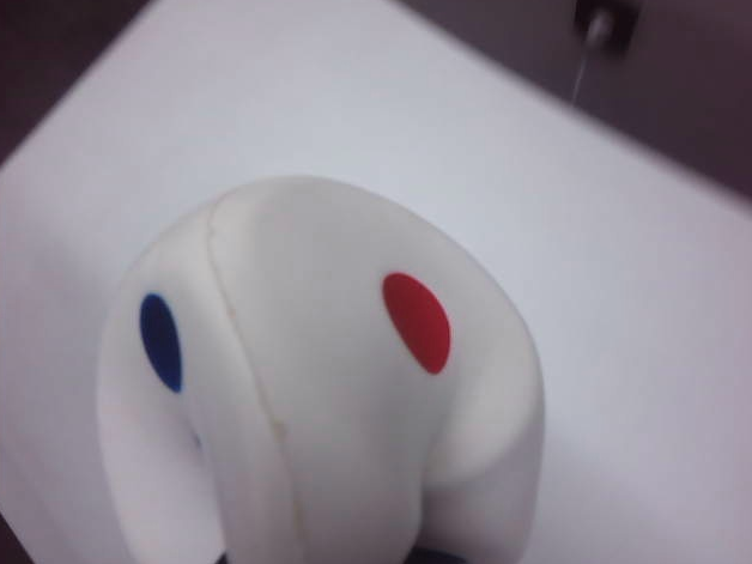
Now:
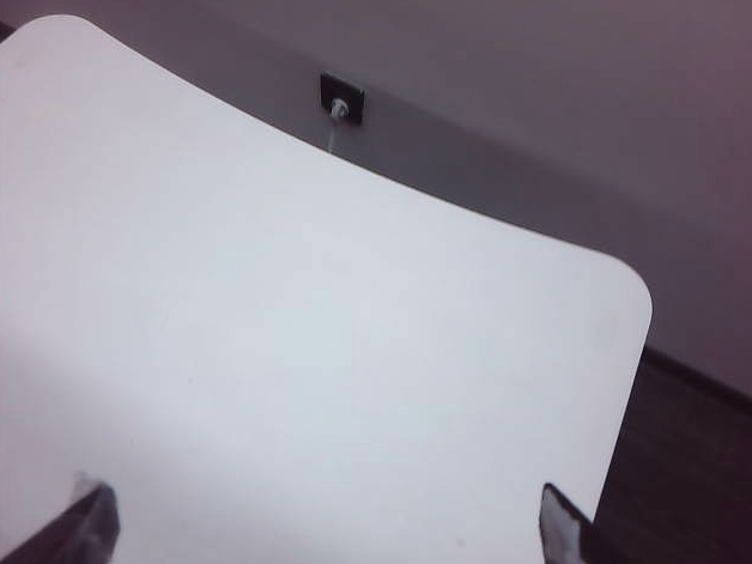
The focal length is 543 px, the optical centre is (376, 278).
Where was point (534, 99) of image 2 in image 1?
out of view
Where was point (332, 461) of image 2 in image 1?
out of view
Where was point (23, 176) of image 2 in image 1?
[207, 147]
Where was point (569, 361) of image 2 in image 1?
out of view
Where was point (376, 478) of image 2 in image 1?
out of view
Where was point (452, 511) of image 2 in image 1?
out of view
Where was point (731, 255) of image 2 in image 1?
out of view
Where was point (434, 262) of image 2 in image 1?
out of view
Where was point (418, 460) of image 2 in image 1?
out of view
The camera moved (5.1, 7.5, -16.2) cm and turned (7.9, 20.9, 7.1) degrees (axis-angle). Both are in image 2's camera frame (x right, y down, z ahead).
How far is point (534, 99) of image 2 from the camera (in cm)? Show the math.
Match in image 1: out of view, so can't triangulate
Estimated depth ≈ 77.5 cm
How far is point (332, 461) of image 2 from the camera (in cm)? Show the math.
Match in image 1: out of view, so can't triangulate
Estimated depth ≈ 42.9 cm
